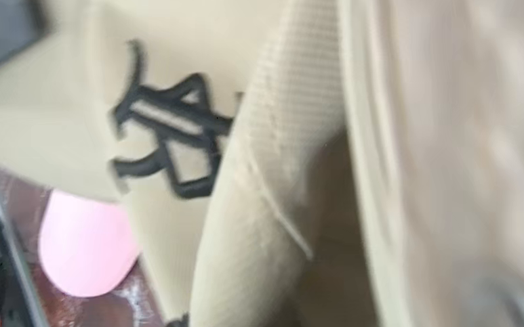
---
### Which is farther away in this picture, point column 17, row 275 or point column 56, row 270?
Point column 17, row 275 is the more distant one.

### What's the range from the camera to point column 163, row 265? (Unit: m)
Point column 163, row 265 sits about 0.130 meters away.

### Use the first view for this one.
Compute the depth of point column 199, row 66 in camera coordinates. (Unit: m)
0.127 meters.

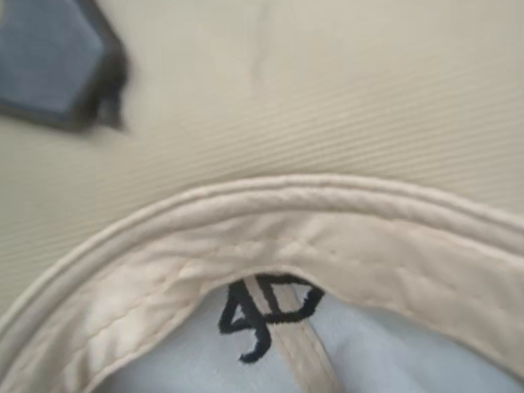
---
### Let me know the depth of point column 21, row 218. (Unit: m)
0.071 meters from the camera.

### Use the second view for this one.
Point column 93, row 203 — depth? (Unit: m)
Approximately 0.069 meters.

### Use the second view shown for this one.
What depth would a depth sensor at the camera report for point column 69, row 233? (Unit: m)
About 0.071 meters from the camera.

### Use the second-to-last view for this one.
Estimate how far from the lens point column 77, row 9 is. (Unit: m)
I'd say 0.132 meters.

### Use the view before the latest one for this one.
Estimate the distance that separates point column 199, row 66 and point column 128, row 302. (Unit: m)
Roughly 0.280 meters.

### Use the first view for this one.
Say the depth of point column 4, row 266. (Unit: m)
Somewhere near 0.507 meters.

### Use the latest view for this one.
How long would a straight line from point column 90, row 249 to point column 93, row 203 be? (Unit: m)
I get 0.009 meters.

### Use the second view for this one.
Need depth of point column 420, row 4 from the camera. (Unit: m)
The camera is 0.049 meters from point column 420, row 4.

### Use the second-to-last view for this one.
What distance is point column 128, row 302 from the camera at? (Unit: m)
The depth is 0.363 meters.

